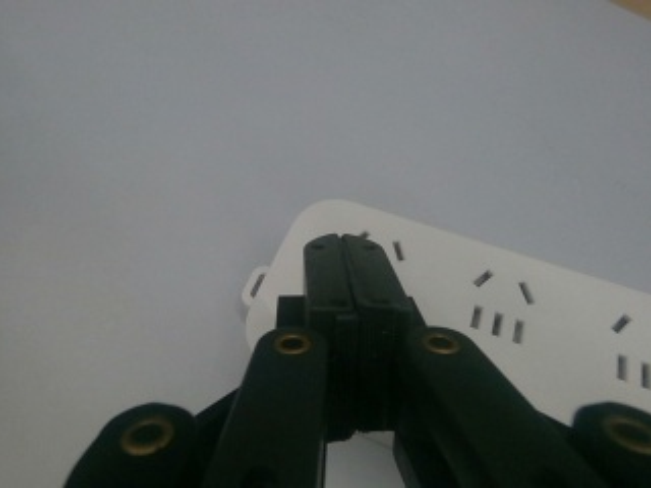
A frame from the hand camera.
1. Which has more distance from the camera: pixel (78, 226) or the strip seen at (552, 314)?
pixel (78, 226)
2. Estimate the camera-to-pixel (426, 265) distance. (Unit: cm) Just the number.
15
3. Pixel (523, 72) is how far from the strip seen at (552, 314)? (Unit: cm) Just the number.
17
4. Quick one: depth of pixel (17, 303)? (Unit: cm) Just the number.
17
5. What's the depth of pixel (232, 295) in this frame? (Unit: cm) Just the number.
17
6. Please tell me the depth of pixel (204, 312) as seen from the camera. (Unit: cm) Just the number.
17
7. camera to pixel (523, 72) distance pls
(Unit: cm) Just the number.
25
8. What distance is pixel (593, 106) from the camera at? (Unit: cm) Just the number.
24
